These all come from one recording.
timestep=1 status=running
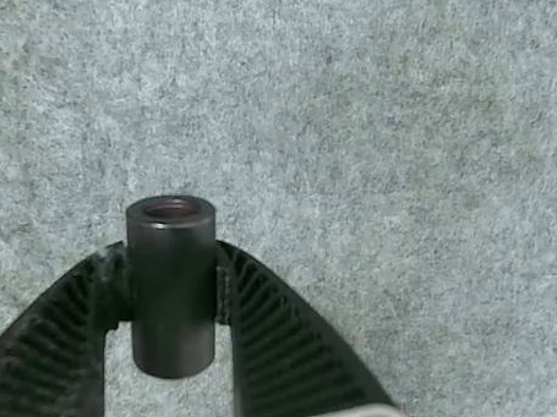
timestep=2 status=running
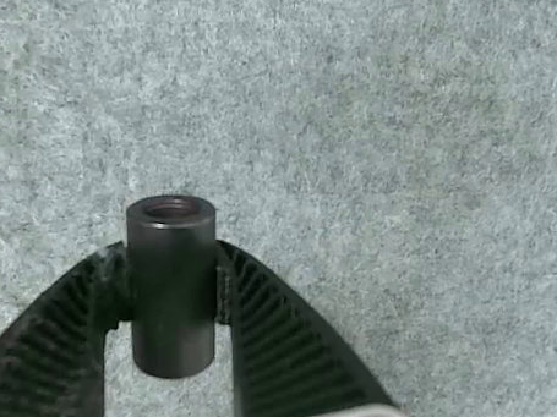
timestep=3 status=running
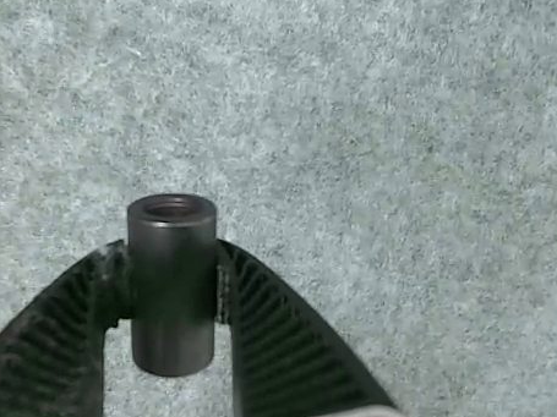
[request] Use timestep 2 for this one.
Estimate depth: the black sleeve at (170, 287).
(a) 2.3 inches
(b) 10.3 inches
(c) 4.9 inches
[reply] c
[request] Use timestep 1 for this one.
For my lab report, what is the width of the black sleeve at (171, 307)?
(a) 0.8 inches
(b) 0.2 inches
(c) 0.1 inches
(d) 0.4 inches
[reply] a
